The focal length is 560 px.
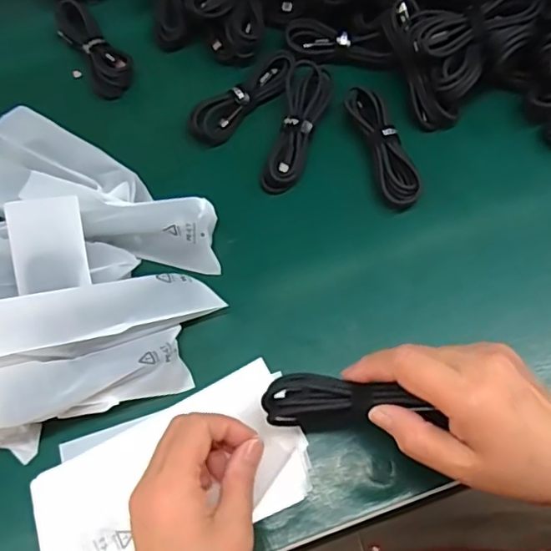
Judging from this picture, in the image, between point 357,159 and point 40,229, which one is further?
point 357,159

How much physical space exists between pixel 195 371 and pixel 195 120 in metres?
0.205

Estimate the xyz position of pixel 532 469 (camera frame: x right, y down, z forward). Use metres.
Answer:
(0.129, 0.098, 0.280)

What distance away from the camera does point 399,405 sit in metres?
0.308

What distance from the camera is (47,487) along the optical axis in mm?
365

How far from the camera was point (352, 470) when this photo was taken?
14.34 inches

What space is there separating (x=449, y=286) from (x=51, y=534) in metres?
0.322

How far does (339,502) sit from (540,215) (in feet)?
0.897

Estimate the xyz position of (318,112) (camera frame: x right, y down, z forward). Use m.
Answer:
(0.036, -0.136, 0.462)

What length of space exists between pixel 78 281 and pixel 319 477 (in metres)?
0.208

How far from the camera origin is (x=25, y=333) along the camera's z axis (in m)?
0.339

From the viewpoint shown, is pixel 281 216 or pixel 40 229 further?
pixel 281 216

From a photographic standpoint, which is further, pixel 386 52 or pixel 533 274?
pixel 386 52

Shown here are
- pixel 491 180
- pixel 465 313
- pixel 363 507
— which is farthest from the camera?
pixel 491 180

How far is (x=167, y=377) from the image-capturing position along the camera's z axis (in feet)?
1.236

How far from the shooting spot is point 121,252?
0.409 meters

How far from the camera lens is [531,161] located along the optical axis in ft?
1.509

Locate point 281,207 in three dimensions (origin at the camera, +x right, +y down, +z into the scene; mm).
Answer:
(5, -55, 451)

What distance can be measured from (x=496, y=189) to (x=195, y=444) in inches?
12.26

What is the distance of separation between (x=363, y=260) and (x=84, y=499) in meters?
0.259

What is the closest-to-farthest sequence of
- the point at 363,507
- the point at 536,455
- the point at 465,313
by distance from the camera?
the point at 536,455 < the point at 363,507 < the point at 465,313

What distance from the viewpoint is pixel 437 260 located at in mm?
426

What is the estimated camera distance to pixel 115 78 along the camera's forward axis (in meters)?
0.495
